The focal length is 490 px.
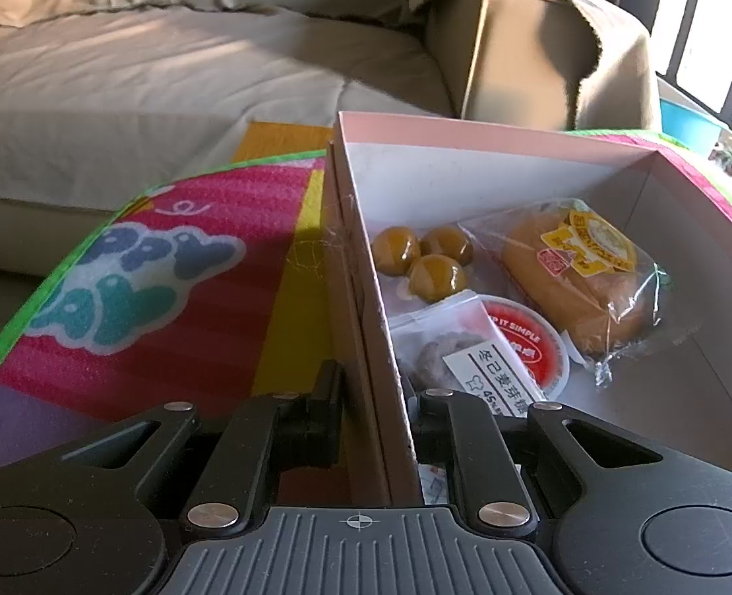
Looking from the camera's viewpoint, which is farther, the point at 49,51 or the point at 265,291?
the point at 49,51

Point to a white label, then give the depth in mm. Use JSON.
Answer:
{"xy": [456, 365], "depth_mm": 170}

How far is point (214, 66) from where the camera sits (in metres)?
0.672

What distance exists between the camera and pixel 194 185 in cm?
27.9

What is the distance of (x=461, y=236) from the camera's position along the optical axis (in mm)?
239

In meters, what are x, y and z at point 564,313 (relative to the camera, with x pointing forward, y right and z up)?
(0.206, 0.087, -0.008)

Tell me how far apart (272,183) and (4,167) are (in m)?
0.656

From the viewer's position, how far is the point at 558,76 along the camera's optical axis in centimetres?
58.9

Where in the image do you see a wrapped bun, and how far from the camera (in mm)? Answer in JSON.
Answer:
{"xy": [575, 278], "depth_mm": 210}

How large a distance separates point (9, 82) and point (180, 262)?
71.6cm

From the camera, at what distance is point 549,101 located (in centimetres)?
61.4

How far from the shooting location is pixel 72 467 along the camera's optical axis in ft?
0.213

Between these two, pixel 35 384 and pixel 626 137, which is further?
pixel 626 137

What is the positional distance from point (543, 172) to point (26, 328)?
0.262 metres

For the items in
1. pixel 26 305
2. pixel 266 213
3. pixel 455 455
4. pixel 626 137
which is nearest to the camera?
pixel 455 455

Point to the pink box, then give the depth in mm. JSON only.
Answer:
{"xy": [706, 240], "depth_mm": 210}

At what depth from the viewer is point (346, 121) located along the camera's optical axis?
0.696 feet

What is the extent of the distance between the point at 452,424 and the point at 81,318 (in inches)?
6.82

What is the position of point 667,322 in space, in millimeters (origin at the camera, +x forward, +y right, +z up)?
(218, 152, -16)

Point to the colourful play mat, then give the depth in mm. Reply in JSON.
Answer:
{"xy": [198, 306], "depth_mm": 207}

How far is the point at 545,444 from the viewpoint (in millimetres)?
80
